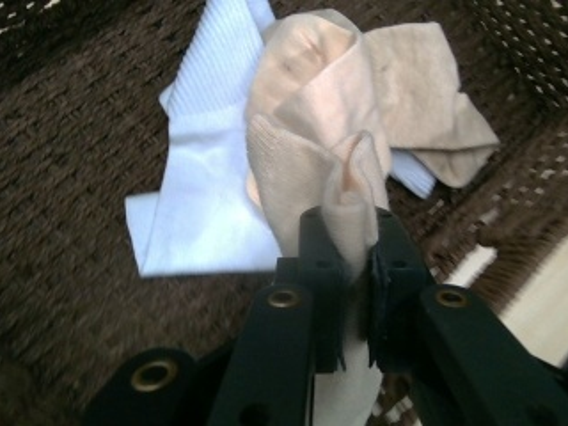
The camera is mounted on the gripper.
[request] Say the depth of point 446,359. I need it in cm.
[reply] 5.9
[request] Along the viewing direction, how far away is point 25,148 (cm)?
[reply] 22.3
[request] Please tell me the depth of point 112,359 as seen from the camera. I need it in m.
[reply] 0.225
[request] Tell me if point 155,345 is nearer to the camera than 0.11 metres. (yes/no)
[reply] no
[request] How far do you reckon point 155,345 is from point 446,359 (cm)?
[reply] 20.7
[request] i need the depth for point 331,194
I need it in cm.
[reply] 10.2
